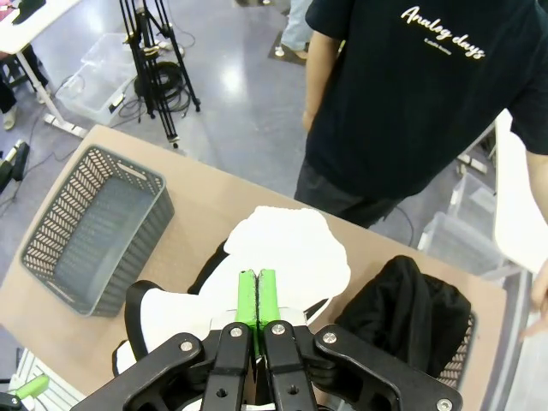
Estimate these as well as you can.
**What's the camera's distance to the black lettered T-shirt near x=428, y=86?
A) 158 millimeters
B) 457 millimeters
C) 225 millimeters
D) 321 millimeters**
B) 457 millimeters

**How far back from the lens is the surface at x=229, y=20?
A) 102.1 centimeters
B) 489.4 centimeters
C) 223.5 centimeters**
C) 223.5 centimeters

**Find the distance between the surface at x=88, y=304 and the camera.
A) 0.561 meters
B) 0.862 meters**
A) 0.561 meters

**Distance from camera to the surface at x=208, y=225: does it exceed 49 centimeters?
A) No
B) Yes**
B) Yes

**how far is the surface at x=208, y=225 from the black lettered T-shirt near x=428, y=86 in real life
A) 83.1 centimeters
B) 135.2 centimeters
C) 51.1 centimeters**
C) 51.1 centimeters

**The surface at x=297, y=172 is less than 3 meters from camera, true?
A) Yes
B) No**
A) Yes

